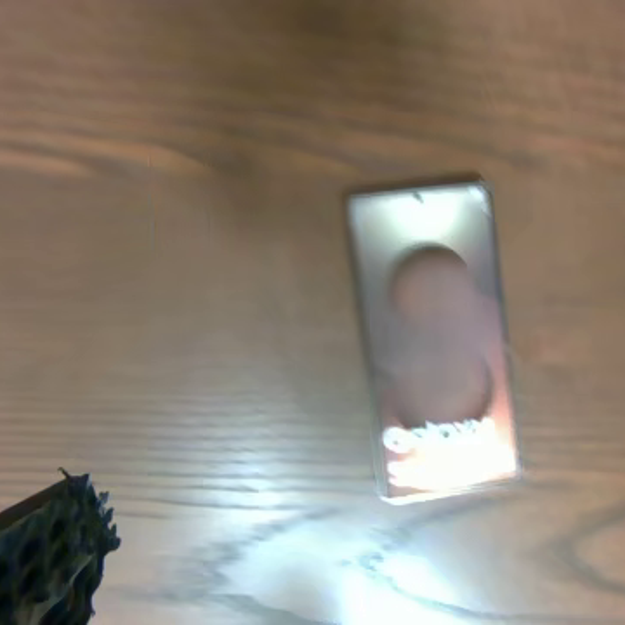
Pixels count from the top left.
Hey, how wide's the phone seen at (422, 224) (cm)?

about 7.7cm

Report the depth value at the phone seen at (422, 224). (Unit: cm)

about 30.0cm

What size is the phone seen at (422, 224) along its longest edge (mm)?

about 172mm

